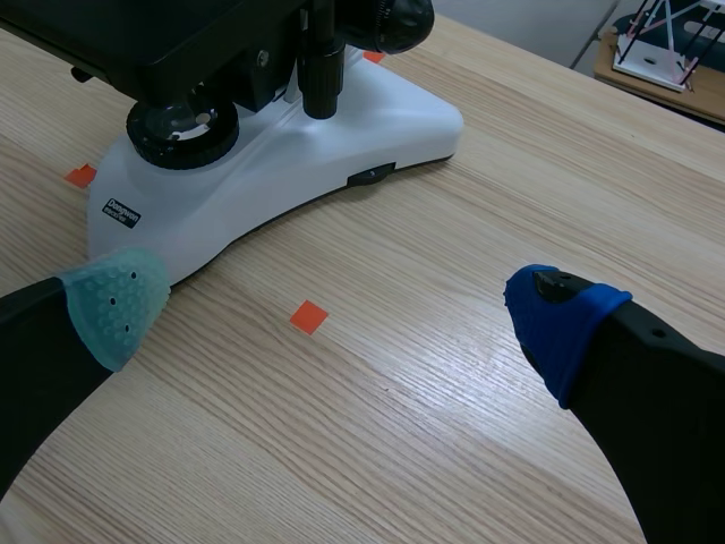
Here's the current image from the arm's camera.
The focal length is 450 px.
What's the camera's distance to the slim black stage knob at pixel (321, 70)? Measure in centimeters. Answer: 24.7
What's the camera's distance to point (452, 249)? Measure in centimeters. Answer: 33.9
What's the camera's distance to point (361, 185)? Measure in centimeters. Answer: 34.9
What's the camera's distance to point (257, 397)? Measure in centimeters. Answer: 27.0
What's the camera's distance to point (185, 149)? Measure in centimeters. Answer: 25.4
What's the camera's distance to point (344, 153)? Measure in centimeters. Answer: 31.9
